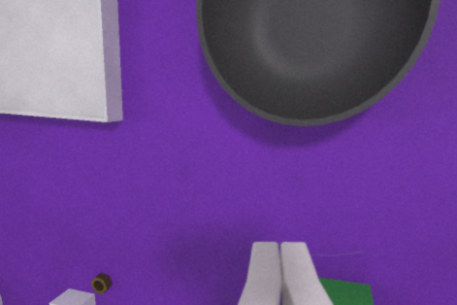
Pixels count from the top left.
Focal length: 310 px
Relative to the gripper, the nut is on the left.
The tray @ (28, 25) is positioned to the gripper's left.
My fingers reach the bowl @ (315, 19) once I move 2 centimeters to the right, 8 centimeters up and 9 centimeters forward.
The axial distance from the jaws to the tray is 13 centimeters.
The along-axis distance from the fingertips to the nut works out to 7 centimeters.
To line up on the nut, the camera view shows the gripper should go down.
